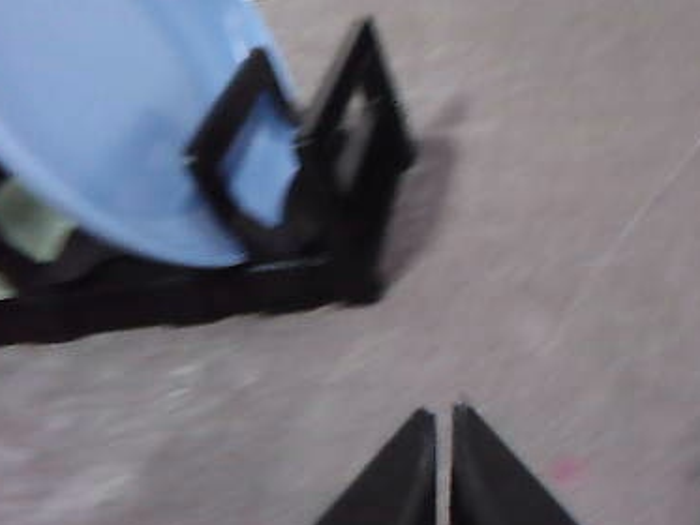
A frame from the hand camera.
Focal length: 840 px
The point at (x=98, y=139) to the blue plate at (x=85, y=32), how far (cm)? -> 5.2 cm
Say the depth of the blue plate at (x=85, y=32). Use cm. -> 37.1 cm
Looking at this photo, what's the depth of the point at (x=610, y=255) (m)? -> 0.318 m
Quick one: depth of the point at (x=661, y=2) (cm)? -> 48.3 cm
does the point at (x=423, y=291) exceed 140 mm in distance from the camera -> yep
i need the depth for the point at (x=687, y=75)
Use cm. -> 40.5 cm
